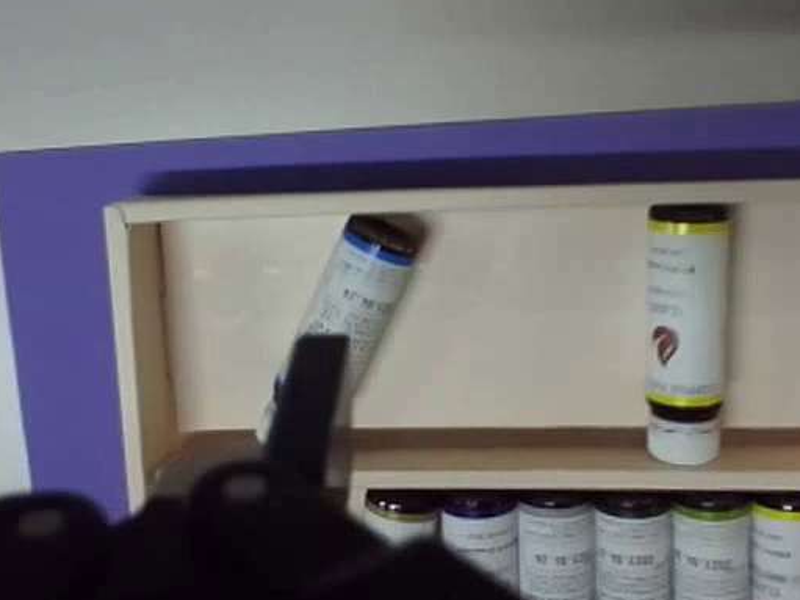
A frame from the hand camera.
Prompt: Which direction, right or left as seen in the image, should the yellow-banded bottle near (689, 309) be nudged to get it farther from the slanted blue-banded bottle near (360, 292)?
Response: right

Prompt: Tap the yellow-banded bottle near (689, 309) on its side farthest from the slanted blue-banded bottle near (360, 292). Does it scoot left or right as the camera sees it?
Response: left

